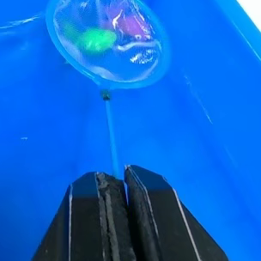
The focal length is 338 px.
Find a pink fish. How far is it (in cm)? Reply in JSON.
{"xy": [133, 24], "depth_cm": 16.8}
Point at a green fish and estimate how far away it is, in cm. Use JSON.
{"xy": [94, 40], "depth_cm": 17.2}
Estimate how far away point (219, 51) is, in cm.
16.8
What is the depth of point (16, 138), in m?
0.191
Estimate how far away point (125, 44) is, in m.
0.169
